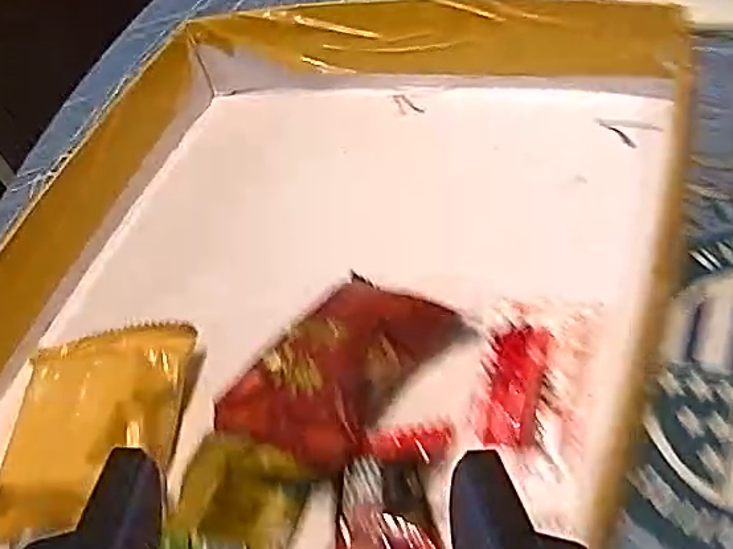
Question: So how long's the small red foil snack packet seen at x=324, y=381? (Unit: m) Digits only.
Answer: 0.060

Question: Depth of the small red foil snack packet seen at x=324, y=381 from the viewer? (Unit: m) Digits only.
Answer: 0.219

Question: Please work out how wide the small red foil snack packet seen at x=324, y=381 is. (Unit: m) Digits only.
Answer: 0.035

